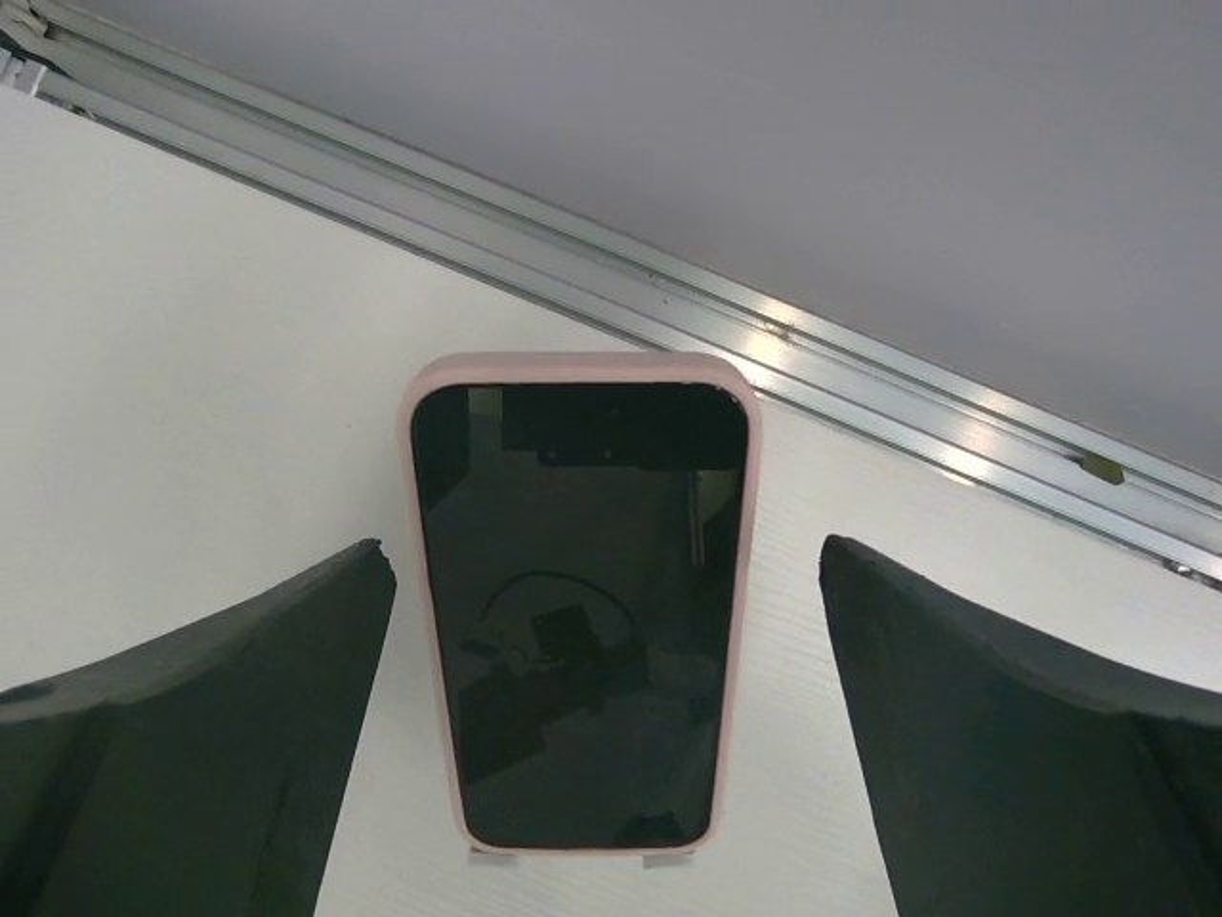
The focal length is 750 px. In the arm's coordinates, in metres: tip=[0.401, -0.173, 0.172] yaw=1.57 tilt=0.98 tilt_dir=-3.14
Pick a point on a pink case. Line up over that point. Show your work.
Pink case: pixel (581, 616)
Where the gripper would land: (609, 554)
Error right in the image: about -0.007 m
Error up in the image: about -0.015 m
Image right, in the arm's axes = (cos(yaw), sin(yaw)) = (cos(1.57), sin(1.57)) = (0.001, 1.000)
Image up, in the arm's axes = (-sin(yaw), cos(yaw)) = (-1.000, 0.001)
Move = error right * image right + error up * image up = -0.007 * (0.001, 1.000) + (-0.015) * (-1.000, 0.001) = (0.015, -0.007) m
New position = tip + move = (0.401, -0.173) + (0.015, -0.007) = (0.416, -0.180) m
Length of the move = sqrt(0.015^2 + (-0.007)^2) = 0.017 m
Lined up before moving (within 0.02 m)? 0.017 < 0.02, so yes
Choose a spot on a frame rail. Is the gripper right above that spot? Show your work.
Frame rail: pixel (802, 354)
Where the gripper would land: (609, 554)
Error right in the image: about 0.081 m
Error up in the image: about 0.083 m
Image right, in the arm's axes = (cos(yaw), sin(yaw)) = (cos(1.57), sin(1.57)) = (0.001, 1.000)
Image up, in the arm's axes = (-sin(yaw), cos(yaw)) = (-1.000, 0.001)
Move = error right * image right + error up * image up = 0.081 * (0.001, 1.000) + 0.083 * (-1.000, 0.001) = (-0.083, 0.081) m
New position = tip + move = (0.401, -0.173) + (-0.083, 0.081) = (0.318, -0.092) m
Length of the move = sqrt((-0.083)^2 + 0.081^2) = 0.116 m
Lined up (within 0.02 m)? 0.116 >= 0.02, so no
